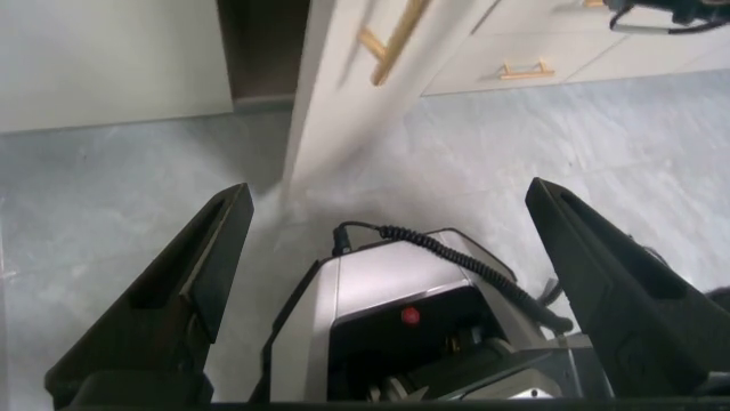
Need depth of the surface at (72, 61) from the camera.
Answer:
462 mm
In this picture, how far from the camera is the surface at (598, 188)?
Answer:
1048 mm
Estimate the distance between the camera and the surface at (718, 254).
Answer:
1101 mm
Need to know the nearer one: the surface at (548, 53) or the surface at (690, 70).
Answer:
The surface at (548, 53)
